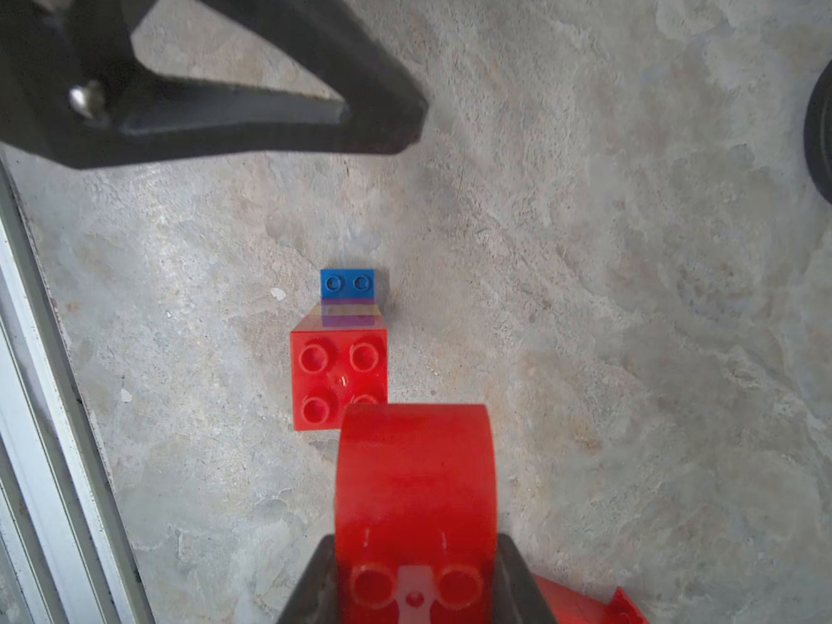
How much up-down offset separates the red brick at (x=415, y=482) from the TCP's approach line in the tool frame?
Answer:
up by 2.2 centimetres
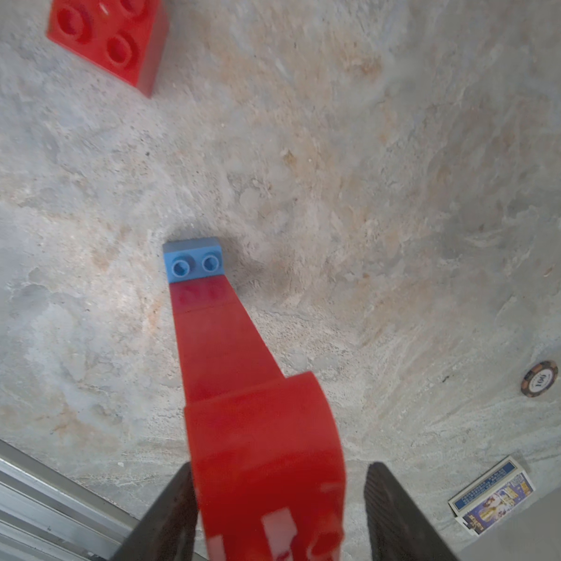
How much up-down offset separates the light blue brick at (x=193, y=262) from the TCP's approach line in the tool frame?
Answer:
up by 2.4 centimetres
